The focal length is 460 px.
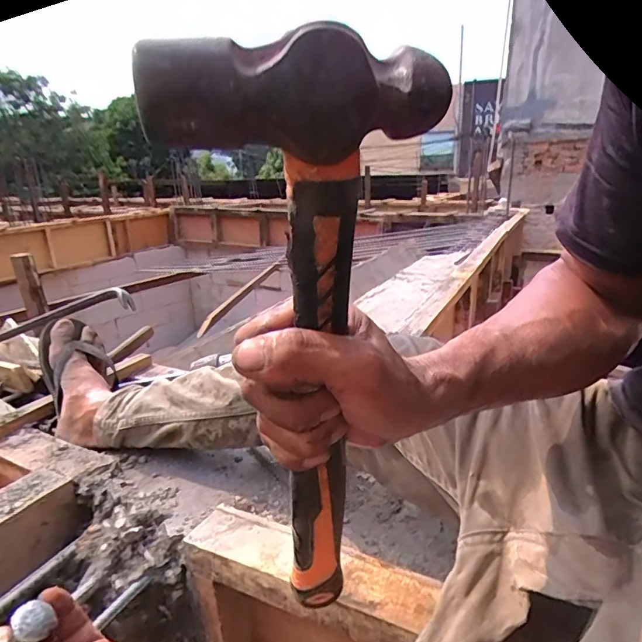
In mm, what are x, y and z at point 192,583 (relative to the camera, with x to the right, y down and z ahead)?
(-145, 297, 524)

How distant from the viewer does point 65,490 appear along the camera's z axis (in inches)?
23.58

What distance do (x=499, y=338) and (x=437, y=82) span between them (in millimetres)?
189

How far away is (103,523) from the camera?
0.581 m

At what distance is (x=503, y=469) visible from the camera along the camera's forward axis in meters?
0.399

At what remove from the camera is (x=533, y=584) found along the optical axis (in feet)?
1.070

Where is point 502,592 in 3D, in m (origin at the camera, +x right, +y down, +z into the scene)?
(0.141, 0.210, 0.359)

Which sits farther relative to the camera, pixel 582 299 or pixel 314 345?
pixel 582 299

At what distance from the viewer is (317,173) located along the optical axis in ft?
0.611

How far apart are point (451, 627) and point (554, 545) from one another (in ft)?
0.330

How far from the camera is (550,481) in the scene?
36.1cm

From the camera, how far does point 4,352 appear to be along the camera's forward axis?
104.1cm

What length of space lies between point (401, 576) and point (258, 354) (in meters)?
0.353

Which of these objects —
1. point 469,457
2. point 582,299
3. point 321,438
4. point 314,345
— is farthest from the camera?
point 469,457

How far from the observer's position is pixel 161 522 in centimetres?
56.0

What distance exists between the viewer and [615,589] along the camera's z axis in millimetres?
292

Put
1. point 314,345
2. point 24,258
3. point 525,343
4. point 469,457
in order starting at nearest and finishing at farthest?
point 314,345 < point 525,343 < point 469,457 < point 24,258

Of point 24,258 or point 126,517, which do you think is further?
point 24,258

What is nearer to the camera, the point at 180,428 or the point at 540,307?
the point at 540,307

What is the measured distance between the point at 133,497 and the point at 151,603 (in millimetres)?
125

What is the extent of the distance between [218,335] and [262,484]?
728 millimetres

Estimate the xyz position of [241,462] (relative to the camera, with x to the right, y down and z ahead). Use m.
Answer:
(-0.116, 0.205, 0.672)

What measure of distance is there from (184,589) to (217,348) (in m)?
0.801
